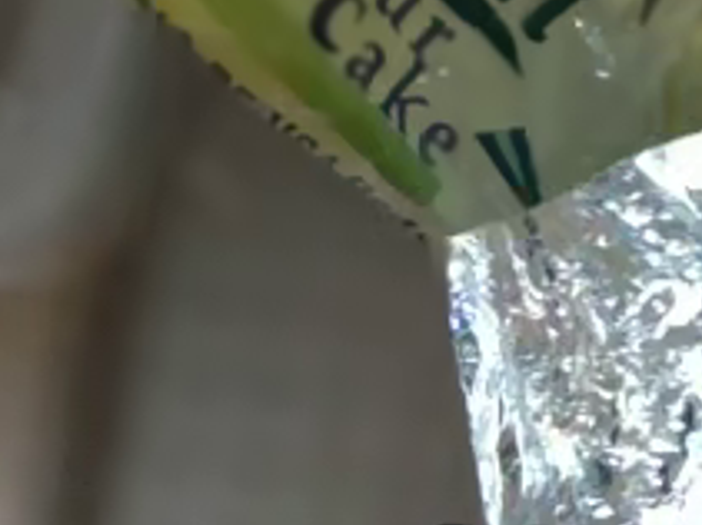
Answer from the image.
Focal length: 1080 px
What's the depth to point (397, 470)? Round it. Point (397, 470) sits about 10 inches away.
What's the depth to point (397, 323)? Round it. Point (397, 323) sits about 10 inches away.
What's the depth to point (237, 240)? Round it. Point (237, 240) sits about 10 inches away.
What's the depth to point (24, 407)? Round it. Point (24, 407) sits about 9 inches away.
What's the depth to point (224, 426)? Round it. Point (224, 426) sits about 10 inches away.
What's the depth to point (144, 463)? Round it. Point (144, 463) sits about 10 inches away.
